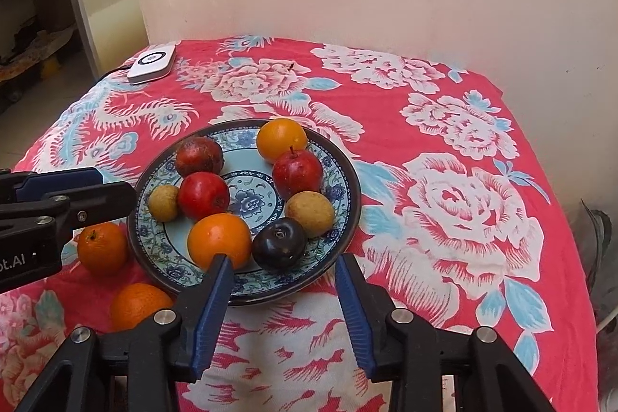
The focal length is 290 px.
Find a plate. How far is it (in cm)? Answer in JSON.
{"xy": [159, 244], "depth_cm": 16.4}
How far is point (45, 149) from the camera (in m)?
0.253
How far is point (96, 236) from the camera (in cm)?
14.3
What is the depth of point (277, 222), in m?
0.144
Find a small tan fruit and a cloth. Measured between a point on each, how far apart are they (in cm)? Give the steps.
Small tan fruit: at (307, 208), depth ≈ 15.3 cm
Cloth: at (463, 231), depth ≈ 16.7 cm
Gap in the image plane ≈ 10.8 cm
Depth gap = 16.7 − 15.3 = 1.4 cm
Distance = √(gap in the image plane² + depth gap²) = √(10.8² + 1.4²) = 10.9 cm
